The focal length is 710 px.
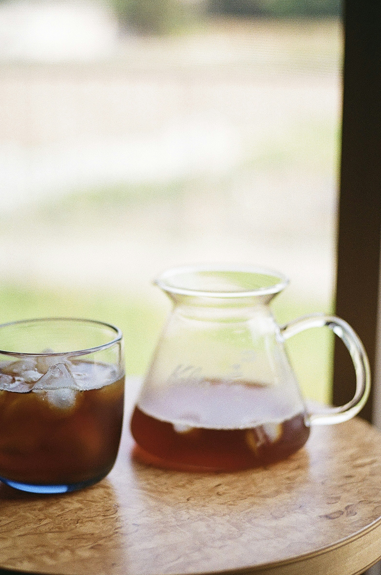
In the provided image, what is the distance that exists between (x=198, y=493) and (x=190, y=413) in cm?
7

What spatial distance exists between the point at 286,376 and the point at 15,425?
26cm

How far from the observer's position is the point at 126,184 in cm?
248

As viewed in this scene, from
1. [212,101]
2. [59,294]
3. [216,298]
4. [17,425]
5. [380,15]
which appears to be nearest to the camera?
[17,425]

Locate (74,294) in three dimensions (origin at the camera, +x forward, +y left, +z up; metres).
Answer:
(2.57, 0.42, -0.03)

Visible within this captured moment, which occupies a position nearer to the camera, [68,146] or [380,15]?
[380,15]

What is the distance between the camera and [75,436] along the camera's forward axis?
0.56 m

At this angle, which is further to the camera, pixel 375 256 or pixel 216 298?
pixel 375 256

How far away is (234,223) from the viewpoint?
238cm

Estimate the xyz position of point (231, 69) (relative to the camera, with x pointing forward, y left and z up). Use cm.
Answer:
(212, -12, 64)

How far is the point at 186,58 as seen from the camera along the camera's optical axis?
2273mm

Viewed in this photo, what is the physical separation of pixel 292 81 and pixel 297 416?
1.66 metres

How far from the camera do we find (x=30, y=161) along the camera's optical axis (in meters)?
2.29

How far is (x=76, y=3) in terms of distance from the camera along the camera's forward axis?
2013mm

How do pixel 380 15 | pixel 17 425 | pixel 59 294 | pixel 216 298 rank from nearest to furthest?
pixel 17 425 < pixel 216 298 < pixel 380 15 < pixel 59 294

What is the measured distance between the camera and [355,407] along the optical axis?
0.68 m

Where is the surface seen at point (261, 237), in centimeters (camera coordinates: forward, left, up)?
(233, -23, 16)

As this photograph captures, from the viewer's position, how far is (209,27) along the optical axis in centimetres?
222

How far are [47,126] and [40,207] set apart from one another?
29 cm

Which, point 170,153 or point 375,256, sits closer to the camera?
point 375,256

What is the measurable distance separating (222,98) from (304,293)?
27.6 inches

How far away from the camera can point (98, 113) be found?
229cm

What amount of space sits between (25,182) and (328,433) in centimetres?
180
